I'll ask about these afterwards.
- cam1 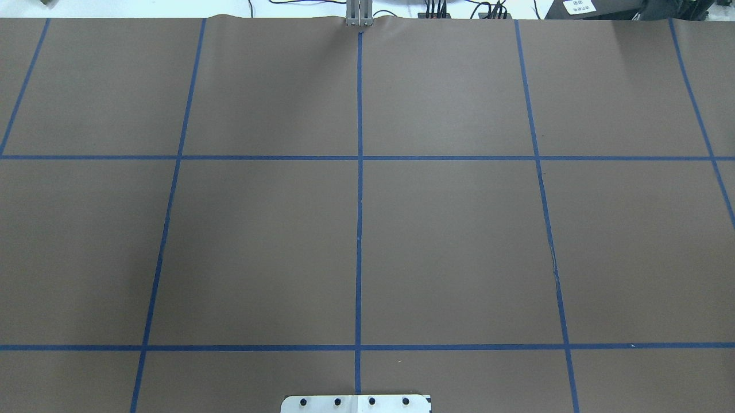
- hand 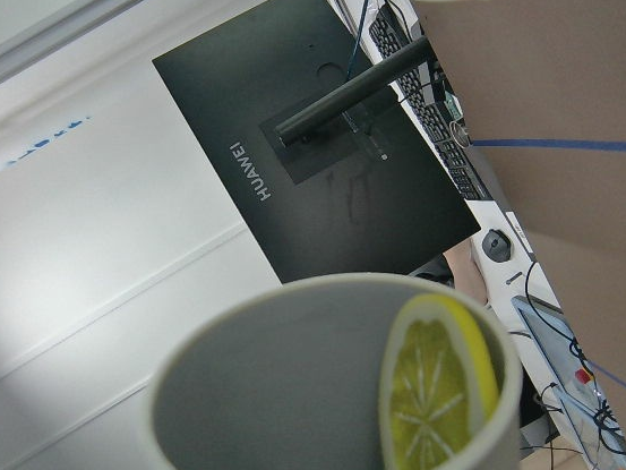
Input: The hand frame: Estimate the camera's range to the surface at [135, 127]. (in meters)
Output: 2.501 meters
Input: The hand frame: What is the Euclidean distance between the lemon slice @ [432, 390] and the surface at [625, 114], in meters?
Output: 0.398 meters
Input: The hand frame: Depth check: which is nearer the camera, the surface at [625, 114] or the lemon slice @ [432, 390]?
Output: the lemon slice @ [432, 390]
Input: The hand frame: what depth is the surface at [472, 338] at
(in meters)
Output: 0.135 meters
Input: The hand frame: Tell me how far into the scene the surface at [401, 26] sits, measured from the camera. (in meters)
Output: 0.996 meters
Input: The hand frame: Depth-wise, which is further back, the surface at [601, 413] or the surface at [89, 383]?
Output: the surface at [89, 383]
